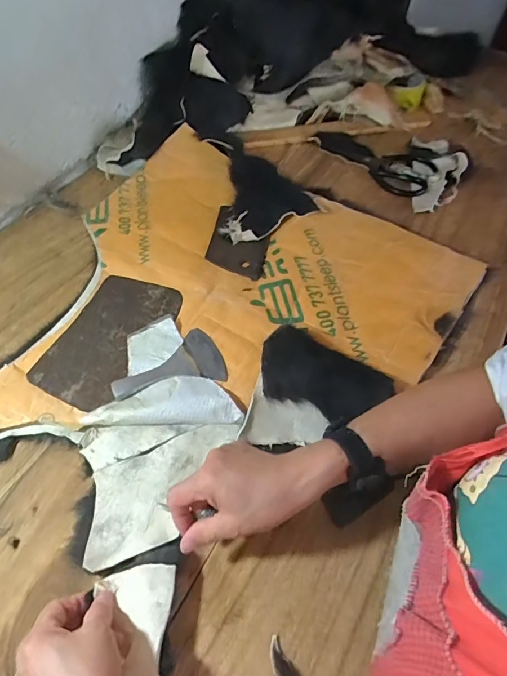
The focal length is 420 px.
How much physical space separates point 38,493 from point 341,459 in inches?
12.97

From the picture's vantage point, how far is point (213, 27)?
32.89 inches

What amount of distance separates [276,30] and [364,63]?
8.36 inches

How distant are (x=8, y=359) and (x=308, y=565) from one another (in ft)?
1.458

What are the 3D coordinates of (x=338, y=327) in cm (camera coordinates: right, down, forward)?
(11.8, -1.4, 58.4)

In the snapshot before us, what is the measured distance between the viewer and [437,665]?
24.6cm

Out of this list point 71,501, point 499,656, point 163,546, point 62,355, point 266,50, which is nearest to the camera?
point 499,656

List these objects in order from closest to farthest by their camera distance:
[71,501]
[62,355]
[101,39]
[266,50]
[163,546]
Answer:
[163,546] < [71,501] < [62,355] < [101,39] < [266,50]

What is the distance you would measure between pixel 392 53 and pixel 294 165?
15.57 inches

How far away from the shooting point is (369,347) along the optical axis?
1.864 feet

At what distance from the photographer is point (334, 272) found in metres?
0.645

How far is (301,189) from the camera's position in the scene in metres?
0.752

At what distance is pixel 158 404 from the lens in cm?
49.3

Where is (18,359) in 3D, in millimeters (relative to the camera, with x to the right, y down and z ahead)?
(-304, 27, 546)

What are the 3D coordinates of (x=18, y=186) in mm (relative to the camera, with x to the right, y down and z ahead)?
(-387, -250, 696)

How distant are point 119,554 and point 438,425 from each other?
1.080ft

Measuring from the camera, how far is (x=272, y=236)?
27.59 inches

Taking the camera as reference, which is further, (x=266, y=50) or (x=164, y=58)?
(x=266, y=50)

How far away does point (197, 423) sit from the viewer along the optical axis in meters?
0.497

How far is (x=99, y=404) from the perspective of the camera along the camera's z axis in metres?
0.509

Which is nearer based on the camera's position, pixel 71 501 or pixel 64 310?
pixel 71 501

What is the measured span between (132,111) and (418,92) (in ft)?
2.133

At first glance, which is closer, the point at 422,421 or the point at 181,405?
the point at 422,421
